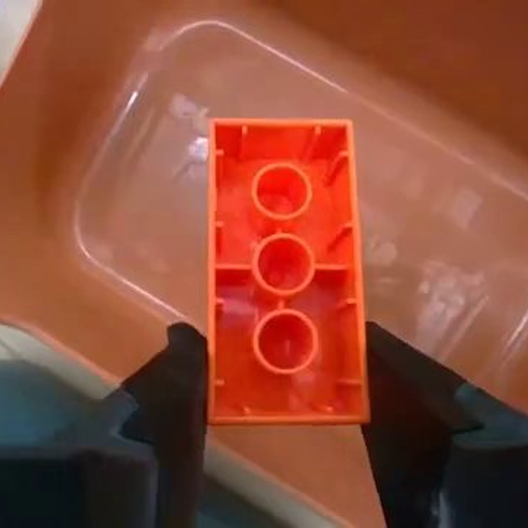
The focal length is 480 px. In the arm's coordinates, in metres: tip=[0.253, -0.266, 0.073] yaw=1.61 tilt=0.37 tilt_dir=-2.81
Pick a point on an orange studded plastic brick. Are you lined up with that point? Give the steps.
Orange studded plastic brick: pixel (283, 269)
Going straight down, the gripper lands at: (274, 350)
Error right in the image: about 0.002 m
Error up in the image: about 0.018 m
Image right, in the arm's axes = (cos(yaw), sin(yaw)) = (cos(1.61), sin(1.61)) = (-0.039, 0.999)
Image up, in the arm's axes = (-sin(yaw), cos(yaw)) = (-0.999, -0.039)
Move = error right * image right + error up * image up = 0.002 * (-0.039, 0.999) + 0.018 * (-0.999, -0.039) = (-0.018, 0.001) m
Target = tip + move = (0.253, -0.266) + (-0.018, 0.001) = (0.235, -0.265) m
Distance to move = sqrt((-0.018)^2 + 0.001^2) = 0.018 m
Lined up (within 0.02 m)? 0.018 < 0.02, so yes
